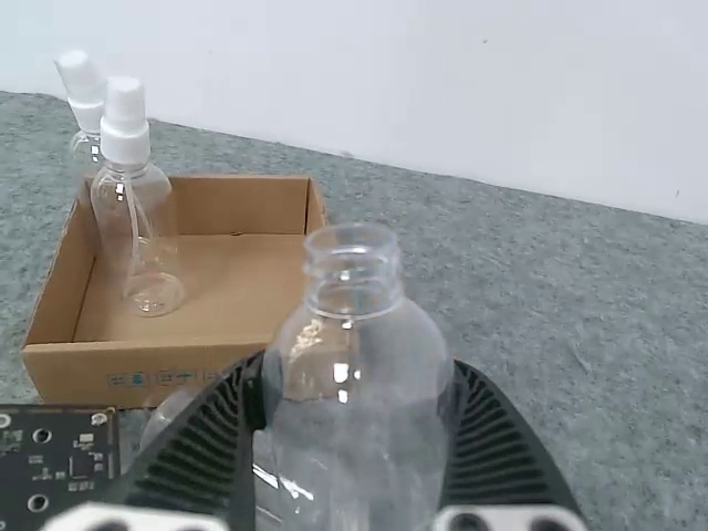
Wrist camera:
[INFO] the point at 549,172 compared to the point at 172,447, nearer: the point at 172,447
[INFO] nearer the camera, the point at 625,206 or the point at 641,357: the point at 641,357
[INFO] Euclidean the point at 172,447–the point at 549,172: 60.9cm
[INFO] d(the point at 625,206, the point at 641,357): 25.6cm
